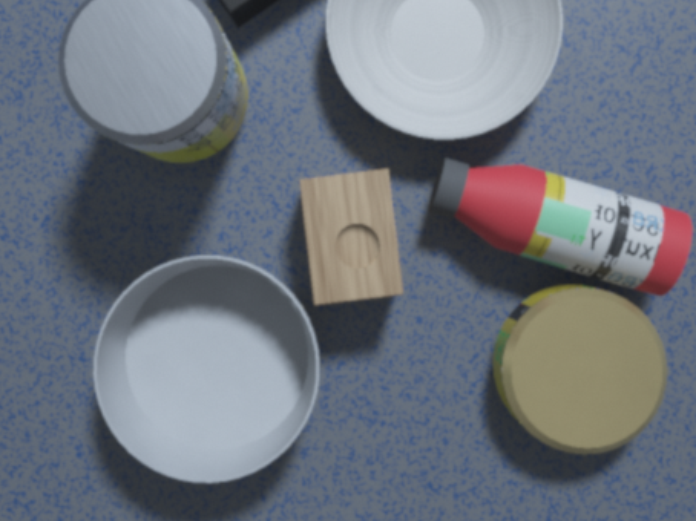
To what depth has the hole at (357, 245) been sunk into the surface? ~0.4 centimetres.
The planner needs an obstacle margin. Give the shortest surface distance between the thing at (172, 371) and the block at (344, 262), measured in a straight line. ~0.6 centimetres.
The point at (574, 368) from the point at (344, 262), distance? ~13.0 centimetres.
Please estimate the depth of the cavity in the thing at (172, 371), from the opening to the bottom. ~4.1 centimetres.
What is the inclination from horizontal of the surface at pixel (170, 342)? ~0 deg.
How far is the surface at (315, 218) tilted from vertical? ~90 deg.
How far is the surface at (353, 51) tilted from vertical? ~49 deg.
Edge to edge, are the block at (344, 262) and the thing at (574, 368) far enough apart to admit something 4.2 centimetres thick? Yes.
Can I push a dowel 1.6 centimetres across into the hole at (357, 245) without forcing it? Yes.
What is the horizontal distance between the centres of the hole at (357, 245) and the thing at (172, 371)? ~9.7 centimetres.
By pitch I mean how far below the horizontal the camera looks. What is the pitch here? ~88 deg.
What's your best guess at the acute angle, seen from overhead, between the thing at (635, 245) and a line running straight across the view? ~17 deg.
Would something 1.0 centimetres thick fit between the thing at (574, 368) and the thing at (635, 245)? No.
